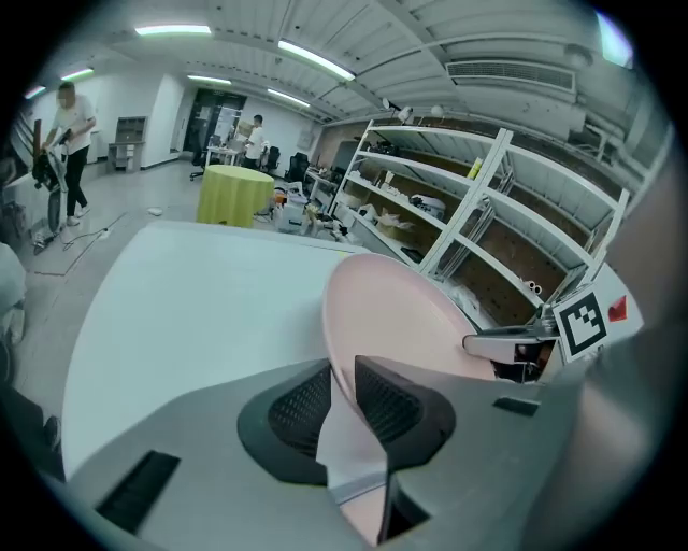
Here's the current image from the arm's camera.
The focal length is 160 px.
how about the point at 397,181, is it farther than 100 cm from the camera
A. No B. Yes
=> B.
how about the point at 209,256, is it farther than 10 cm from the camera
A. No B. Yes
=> B.
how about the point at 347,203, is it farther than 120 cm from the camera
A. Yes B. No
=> A.
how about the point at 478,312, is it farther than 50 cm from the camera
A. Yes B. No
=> A.
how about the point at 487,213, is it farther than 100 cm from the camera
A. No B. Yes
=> B.
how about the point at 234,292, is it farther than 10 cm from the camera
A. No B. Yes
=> B.
